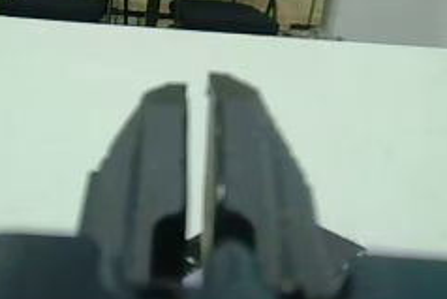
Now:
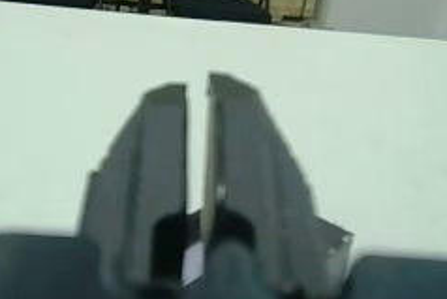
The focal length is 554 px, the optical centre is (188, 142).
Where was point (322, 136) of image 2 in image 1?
[332, 148]
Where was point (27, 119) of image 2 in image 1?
[41, 135]
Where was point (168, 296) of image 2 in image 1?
on the gripper
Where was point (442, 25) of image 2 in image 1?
out of view
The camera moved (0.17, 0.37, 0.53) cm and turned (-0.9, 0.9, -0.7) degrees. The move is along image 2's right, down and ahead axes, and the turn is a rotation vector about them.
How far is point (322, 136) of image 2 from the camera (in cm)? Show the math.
Same point in image 1: (332, 148)
Lens distortion: small
With the camera's turn undone = (332, 148) rotated by (0.9, -0.9, 0.7) degrees = (323, 141)
Parallax in y = 141 - 136 = 5 px, too small to triangulate
Depth by eye ≈ 40.2 cm
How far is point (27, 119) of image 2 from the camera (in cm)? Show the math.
Same point in image 1: (41, 135)
Lens distortion: small
With the camera's turn undone = (41, 135) rotated by (0.9, -0.9, 0.7) degrees = (32, 124)
Parallax in x = 32 - 27 = 5 px, too small to triangulate
Depth by eye ≈ 35.9 cm
